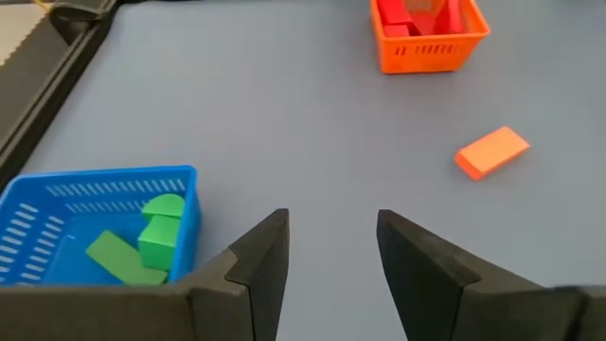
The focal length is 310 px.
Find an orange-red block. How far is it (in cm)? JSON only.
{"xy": [502, 146], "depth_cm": 28.4}
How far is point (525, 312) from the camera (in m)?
0.043
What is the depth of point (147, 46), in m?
0.431
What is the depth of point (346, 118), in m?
0.335
